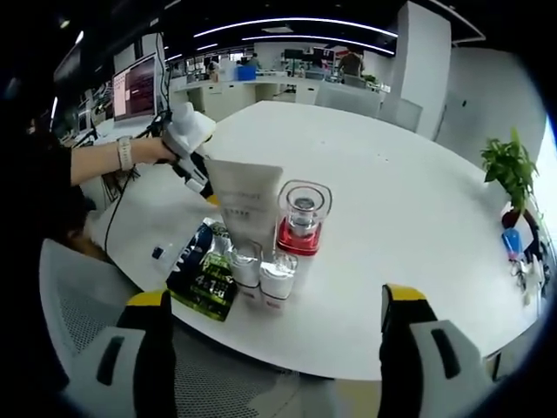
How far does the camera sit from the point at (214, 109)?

255.1 cm.

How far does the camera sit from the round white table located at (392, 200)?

36.7 cm.

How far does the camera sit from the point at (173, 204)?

35.9 cm.

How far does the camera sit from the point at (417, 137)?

75.6 cm.

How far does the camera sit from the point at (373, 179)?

42.3 cm.

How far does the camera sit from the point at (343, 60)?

266.6 cm.

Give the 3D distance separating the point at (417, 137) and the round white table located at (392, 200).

76.3 cm.

